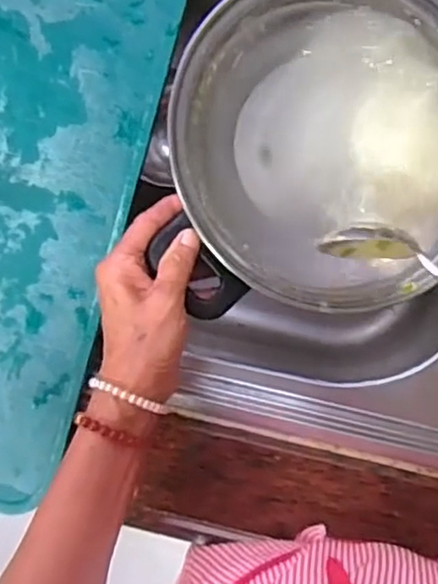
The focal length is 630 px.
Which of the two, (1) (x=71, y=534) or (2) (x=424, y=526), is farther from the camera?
(2) (x=424, y=526)

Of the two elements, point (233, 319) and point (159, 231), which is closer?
point (159, 231)

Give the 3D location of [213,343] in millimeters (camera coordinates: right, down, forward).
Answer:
(-3, 52, 675)

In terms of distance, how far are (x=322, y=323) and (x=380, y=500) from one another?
0.781 ft

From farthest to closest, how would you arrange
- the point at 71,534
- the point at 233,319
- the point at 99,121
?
the point at 233,319, the point at 99,121, the point at 71,534

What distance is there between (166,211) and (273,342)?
284 mm

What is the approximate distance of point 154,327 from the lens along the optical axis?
38.2 cm

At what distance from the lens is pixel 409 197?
18.35 inches

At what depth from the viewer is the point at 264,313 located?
67.2cm

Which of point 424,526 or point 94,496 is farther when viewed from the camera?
point 424,526

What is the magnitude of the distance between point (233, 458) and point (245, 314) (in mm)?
235

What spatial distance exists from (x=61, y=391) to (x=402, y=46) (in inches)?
13.79

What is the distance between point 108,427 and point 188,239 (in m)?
0.123

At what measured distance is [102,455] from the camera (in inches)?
14.86

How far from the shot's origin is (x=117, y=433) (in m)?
0.379

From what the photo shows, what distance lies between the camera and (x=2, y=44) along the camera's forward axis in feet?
1.535

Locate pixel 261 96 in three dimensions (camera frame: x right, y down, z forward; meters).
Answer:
(0.033, -0.148, 0.467)

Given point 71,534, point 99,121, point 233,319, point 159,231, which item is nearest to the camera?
point 71,534

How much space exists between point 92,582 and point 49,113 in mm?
303

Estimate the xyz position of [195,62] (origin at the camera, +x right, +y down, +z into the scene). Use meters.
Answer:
(-0.014, -0.151, 0.409)

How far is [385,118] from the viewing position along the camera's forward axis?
0.467 metres

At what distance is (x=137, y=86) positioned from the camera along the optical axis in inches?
17.99

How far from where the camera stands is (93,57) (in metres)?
0.459
